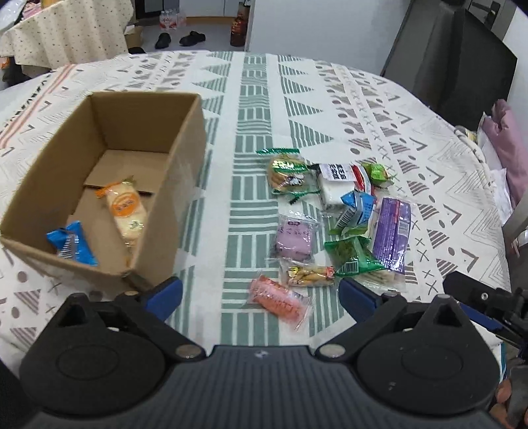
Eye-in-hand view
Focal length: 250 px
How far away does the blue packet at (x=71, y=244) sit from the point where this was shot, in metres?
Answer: 0.188 metres
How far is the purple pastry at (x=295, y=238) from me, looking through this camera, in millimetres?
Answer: 237 millimetres
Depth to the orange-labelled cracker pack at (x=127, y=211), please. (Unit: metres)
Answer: 0.215 metres
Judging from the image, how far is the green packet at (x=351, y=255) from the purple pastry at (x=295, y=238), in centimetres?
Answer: 5.8 centimetres
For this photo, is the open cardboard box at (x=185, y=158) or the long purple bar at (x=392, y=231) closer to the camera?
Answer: The open cardboard box
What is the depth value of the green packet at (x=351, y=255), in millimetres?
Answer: 225 millimetres
